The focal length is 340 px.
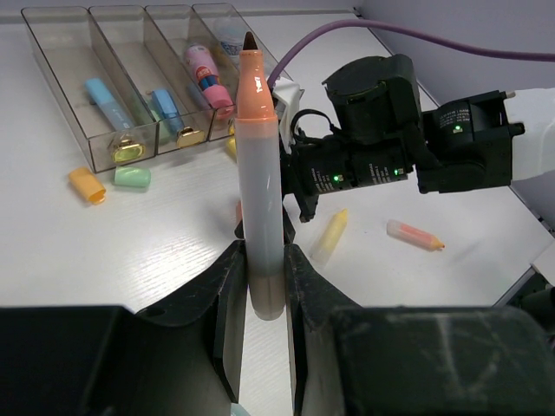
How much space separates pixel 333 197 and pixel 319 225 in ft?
0.20

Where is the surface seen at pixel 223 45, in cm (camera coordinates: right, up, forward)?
(-9.2, 27.2, 54.8)

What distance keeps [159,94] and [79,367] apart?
0.51m

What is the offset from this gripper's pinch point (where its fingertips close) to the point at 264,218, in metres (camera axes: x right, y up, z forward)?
(0.001, 0.014, -0.031)

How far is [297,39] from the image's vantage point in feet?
2.31

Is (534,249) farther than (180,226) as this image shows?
Yes

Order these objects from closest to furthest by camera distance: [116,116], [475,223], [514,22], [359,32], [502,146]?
[502,146]
[116,116]
[475,223]
[514,22]
[359,32]

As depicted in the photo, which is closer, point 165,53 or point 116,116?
point 116,116

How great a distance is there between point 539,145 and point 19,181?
0.51 meters

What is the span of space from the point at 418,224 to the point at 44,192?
1.721 ft

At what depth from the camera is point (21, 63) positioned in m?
0.45

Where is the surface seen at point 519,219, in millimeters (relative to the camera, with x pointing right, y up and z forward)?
(471, -13, 660)

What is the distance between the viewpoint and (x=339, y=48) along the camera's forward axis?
746 mm

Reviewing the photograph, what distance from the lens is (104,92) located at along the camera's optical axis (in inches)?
17.64

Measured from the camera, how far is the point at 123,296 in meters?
0.35

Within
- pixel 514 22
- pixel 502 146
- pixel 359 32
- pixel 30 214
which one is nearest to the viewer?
pixel 502 146

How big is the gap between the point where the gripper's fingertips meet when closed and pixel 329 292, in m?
0.07

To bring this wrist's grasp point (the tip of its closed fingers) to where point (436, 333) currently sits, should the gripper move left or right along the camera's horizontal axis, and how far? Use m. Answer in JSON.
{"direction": "right", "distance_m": 0.021}

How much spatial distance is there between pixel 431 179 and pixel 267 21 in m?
0.57

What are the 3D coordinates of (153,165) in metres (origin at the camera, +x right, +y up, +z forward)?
(-0.165, 0.061, 0.440)

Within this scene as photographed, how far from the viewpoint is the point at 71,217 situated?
373 millimetres

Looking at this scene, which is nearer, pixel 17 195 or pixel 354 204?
pixel 17 195

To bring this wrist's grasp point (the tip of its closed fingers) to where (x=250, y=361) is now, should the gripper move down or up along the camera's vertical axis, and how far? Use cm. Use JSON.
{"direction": "down", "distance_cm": 2.5}

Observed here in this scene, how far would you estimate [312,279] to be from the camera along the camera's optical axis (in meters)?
0.10

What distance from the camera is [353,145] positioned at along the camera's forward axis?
0.32 metres

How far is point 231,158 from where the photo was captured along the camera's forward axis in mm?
492

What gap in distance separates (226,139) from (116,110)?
0.15 meters
